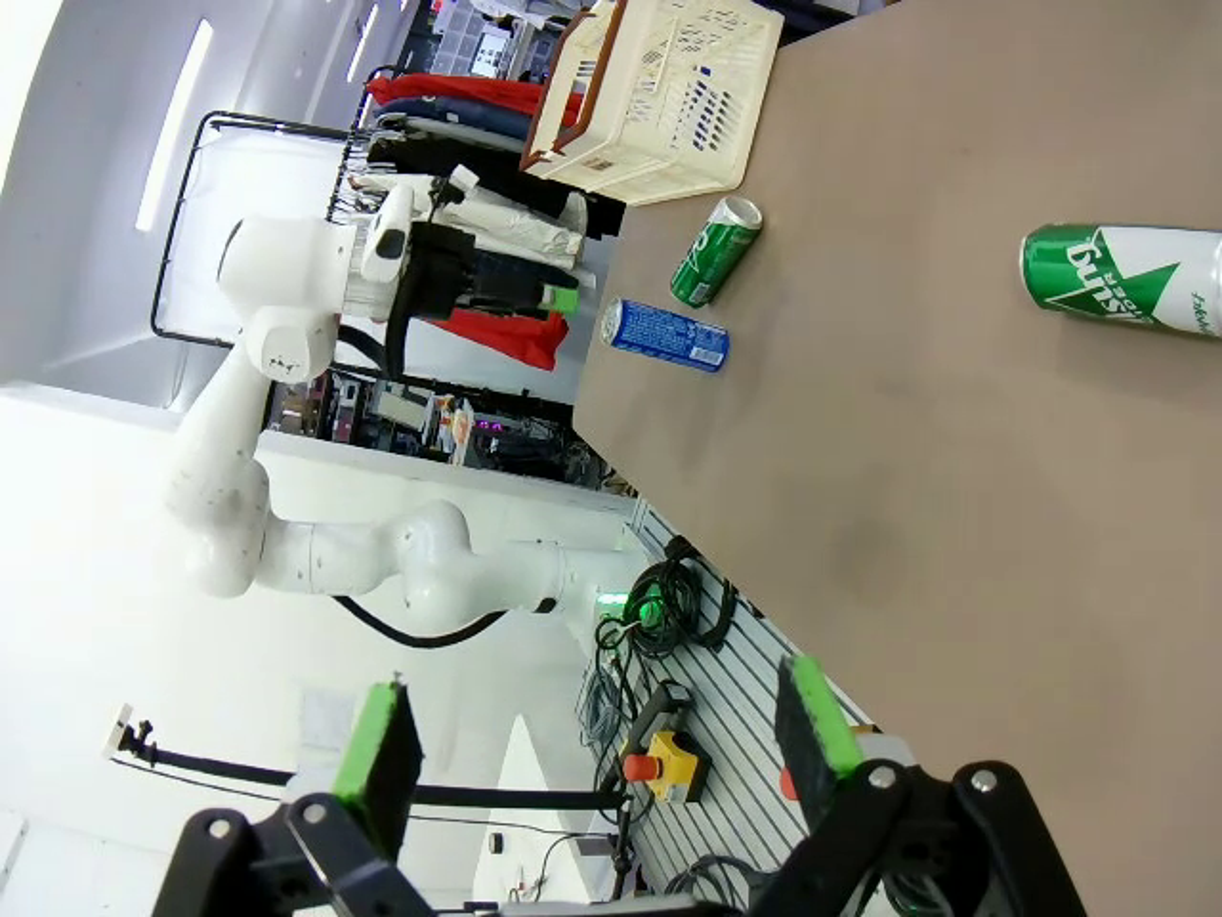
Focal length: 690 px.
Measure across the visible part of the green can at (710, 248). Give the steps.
Real size ≈ 5.3 cm
Opposite edges: (695, 239), (736, 264)
Apparent size = √((736 - 695)² + (264 - 239)²) = 48 px
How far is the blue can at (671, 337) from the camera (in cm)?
75.0
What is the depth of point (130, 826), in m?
1.885
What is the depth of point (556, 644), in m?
2.398
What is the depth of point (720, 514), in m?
0.695
